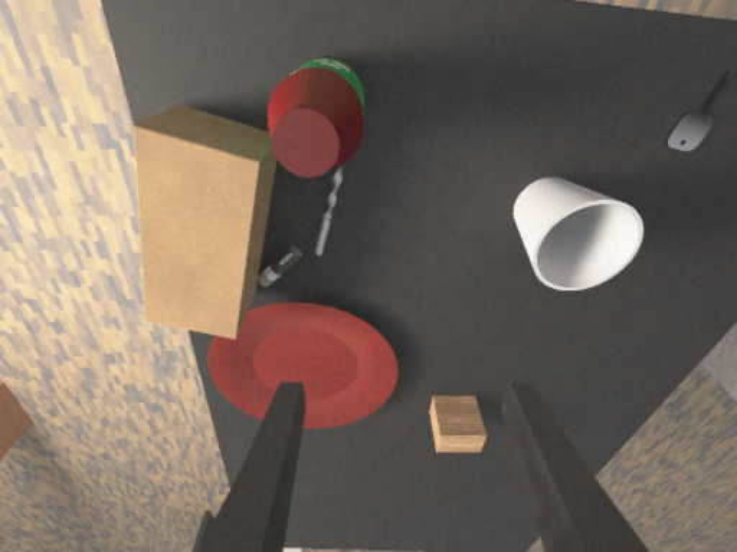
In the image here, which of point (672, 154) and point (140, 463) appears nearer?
point (672, 154)

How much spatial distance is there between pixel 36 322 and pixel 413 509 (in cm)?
135.4

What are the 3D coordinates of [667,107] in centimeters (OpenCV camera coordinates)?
(23.1, -13.1, 27.7)

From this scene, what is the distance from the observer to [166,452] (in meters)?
1.685

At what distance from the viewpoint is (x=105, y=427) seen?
5.143 feet

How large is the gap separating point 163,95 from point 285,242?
147mm

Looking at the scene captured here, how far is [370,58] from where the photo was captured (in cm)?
25.7

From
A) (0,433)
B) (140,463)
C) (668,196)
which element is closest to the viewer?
(668,196)

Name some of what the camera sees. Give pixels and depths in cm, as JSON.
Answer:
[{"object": "cup", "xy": [577, 236], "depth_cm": 31.0}, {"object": "box", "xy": [202, 217], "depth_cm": 25.2}, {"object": "block", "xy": [457, 424], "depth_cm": 44.4}, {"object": "plate", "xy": [310, 355], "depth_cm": 42.7}, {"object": "bottle", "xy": [313, 125], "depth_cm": 15.6}, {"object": "battery", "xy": [279, 266], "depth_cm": 34.2}]

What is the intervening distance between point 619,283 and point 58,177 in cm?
123.0

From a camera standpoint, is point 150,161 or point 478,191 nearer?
point 150,161

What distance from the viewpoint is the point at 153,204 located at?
0.246 metres

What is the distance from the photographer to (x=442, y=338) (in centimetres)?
41.8

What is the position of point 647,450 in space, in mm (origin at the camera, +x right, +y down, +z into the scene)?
(1333, 837, 1716)

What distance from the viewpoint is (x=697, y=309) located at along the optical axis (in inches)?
15.60

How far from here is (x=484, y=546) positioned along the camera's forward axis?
78.4cm

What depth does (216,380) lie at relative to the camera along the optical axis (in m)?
0.432

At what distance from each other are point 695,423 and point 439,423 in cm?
184.1
